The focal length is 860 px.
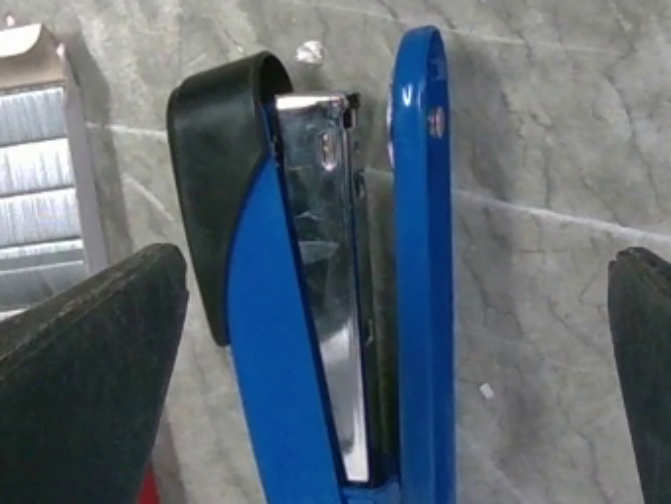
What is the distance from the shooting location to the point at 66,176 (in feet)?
0.73

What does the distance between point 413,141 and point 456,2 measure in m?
0.05

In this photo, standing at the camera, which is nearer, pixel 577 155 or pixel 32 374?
pixel 32 374

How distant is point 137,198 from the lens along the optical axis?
232 mm

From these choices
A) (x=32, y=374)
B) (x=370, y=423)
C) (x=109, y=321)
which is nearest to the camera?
(x=32, y=374)

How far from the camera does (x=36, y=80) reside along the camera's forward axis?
221 millimetres

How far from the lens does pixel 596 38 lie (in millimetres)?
201

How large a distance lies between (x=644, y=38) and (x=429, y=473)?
4.53 inches

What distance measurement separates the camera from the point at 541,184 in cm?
21.1

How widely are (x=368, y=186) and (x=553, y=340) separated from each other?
2.43 inches

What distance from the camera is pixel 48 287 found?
22.8 cm

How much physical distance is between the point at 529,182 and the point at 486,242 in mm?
19

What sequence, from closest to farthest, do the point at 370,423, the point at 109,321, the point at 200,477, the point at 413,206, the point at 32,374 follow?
the point at 32,374, the point at 109,321, the point at 413,206, the point at 370,423, the point at 200,477

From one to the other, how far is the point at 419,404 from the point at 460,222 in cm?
4.8

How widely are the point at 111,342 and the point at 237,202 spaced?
3.14 inches

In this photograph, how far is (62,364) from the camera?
4.19 inches

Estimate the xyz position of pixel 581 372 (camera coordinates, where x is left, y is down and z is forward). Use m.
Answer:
(-0.063, 0.031, 0.219)

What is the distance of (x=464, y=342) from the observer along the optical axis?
8.75 inches

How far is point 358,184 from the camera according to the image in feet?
0.66

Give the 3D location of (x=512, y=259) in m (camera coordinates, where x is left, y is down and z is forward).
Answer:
(-0.045, 0.002, 0.216)

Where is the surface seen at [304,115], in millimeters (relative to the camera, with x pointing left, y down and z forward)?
(7, -31, 195)

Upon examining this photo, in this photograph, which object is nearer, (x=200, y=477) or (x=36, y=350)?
(x=36, y=350)

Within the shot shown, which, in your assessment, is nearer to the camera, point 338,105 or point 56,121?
point 338,105
